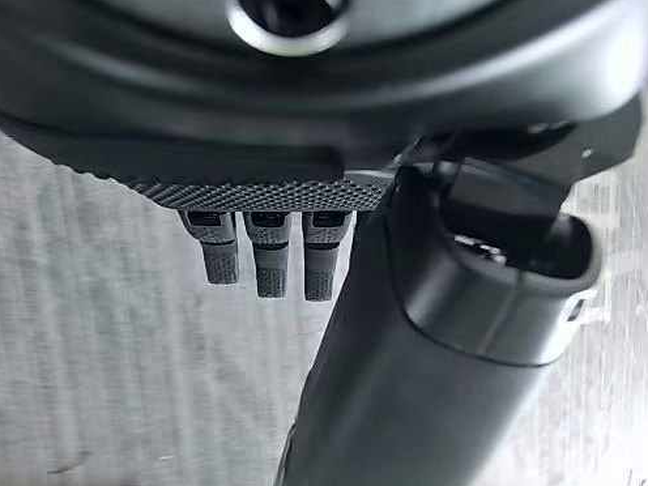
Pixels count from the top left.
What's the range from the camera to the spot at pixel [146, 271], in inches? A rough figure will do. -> ~22 in
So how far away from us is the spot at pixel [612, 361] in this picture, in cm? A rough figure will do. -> ~109 cm
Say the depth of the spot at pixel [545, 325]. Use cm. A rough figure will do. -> ~6 cm
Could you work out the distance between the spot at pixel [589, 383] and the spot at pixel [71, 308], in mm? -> ~1193 mm
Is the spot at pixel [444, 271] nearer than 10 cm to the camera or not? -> yes
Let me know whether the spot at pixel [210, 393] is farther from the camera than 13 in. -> yes
